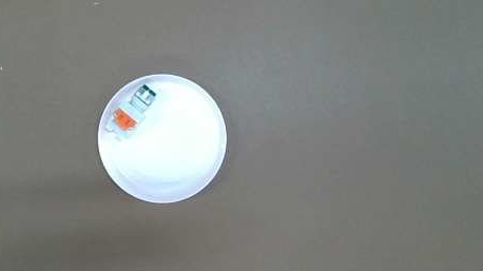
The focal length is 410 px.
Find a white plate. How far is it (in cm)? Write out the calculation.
Pixel: (171, 157)
Edge pixels: (98, 139), (226, 139)
Apparent size = 226 - 98 = 128 px
Actual size: about 18.4 cm
Depth = focal length * actual size / apparent size = 410 * 18.4 / 128 = 58.9 cm
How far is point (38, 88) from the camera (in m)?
0.595
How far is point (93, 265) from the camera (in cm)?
62.1
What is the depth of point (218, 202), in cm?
61.0
